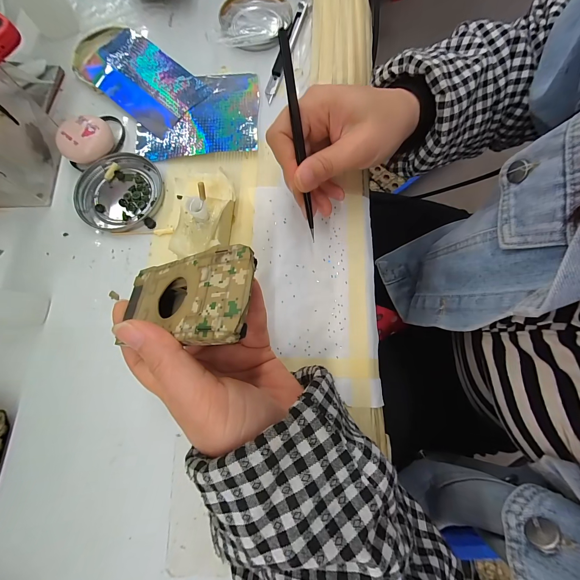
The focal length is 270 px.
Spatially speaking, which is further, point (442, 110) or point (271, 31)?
point (271, 31)

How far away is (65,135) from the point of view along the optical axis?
0.807ft

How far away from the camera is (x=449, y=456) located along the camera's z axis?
32.1 centimetres

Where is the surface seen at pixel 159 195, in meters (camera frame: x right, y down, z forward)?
(-0.124, -0.090, 0.256)

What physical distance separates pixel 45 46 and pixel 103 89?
0.412 ft

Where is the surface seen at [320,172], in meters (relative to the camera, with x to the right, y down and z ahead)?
(0.022, -0.084, 0.192)

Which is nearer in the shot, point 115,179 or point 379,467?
point 379,467

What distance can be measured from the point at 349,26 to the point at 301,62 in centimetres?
7.1

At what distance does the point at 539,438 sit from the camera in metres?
0.18

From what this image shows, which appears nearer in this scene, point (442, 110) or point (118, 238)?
point (442, 110)

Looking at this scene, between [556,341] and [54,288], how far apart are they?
0.38 m

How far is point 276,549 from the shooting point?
112 millimetres

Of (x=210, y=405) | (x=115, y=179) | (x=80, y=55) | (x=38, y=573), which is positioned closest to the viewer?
(x=210, y=405)

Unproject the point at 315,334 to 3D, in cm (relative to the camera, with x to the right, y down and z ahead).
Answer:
(2.1, 3.7, 22.3)

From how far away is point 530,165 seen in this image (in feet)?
0.65

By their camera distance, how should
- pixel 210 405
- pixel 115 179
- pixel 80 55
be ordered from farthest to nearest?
1. pixel 80 55
2. pixel 115 179
3. pixel 210 405

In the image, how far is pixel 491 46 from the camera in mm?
233

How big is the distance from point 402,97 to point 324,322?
0.599ft

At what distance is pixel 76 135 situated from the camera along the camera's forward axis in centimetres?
24.6

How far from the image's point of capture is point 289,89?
17.9 centimetres

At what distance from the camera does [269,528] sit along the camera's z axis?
0.11m

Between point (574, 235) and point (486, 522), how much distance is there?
21.1cm

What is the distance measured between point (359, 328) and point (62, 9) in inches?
17.94
